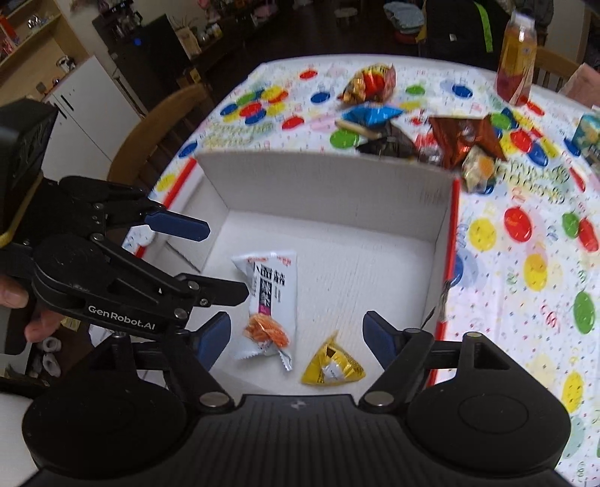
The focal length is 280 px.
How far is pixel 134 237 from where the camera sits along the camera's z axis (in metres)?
0.420

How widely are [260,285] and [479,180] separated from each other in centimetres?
28.7

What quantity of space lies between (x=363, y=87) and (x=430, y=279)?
321mm

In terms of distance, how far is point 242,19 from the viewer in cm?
236.4

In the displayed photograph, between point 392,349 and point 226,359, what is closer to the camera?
point 392,349

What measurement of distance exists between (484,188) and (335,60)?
0.463 m

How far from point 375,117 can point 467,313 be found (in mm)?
282

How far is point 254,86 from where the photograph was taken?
556 mm

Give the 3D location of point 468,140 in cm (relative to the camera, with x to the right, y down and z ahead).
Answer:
(21.5, -13.7, 28.3)

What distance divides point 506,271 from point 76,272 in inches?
14.37

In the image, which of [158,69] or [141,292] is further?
[158,69]

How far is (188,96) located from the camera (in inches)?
25.38

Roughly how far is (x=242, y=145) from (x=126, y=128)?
1809mm

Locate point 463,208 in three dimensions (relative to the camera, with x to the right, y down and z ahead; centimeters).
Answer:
(20.3, -5.0, 29.6)

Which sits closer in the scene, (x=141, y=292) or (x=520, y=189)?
(x=141, y=292)

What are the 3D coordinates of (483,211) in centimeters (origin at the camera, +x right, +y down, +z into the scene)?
(22.9, -4.7, 28.7)

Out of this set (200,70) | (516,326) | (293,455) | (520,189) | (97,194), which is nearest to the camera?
(293,455)

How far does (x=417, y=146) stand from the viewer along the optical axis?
33.1 centimetres

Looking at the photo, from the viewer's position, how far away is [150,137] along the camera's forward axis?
60.6cm

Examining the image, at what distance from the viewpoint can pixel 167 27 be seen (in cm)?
157.6

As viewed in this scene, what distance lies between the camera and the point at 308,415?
0.051 m

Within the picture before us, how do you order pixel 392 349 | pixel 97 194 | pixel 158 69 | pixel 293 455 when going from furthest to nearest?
1. pixel 158 69
2. pixel 97 194
3. pixel 392 349
4. pixel 293 455

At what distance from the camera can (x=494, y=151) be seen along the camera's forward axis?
0.277 meters
